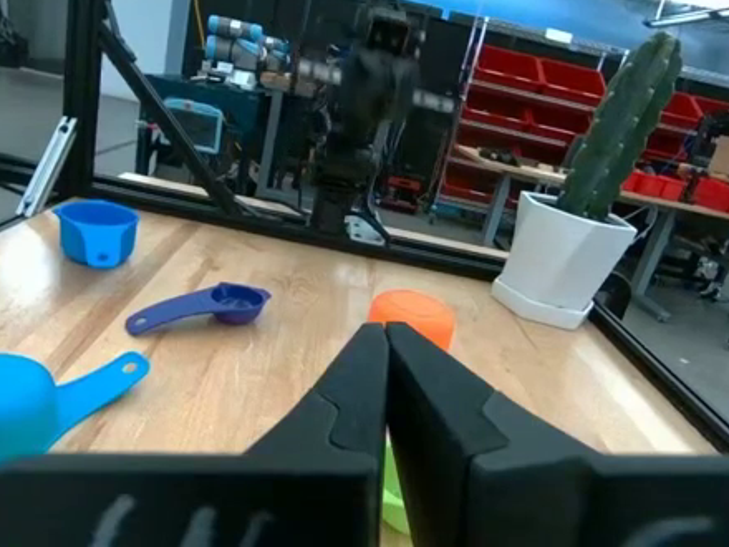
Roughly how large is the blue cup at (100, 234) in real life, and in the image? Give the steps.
Actual size ≈ 7.0 cm
Edges: (60, 234), (135, 234)
Size in pixels = 135 − 60 = 75 px
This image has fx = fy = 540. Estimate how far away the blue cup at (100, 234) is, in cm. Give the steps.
Distance = focal length × actual size ÷ size in pixels = 540 × 7.0 ÷ 75 = 50.4 cm
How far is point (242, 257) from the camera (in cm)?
64.4
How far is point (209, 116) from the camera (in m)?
2.464
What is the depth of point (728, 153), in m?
3.035
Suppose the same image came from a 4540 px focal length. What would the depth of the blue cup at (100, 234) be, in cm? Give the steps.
Distance = focal length × actual size ÷ size in pixels = 4540 × 7.0 ÷ 75 = 423.7 cm
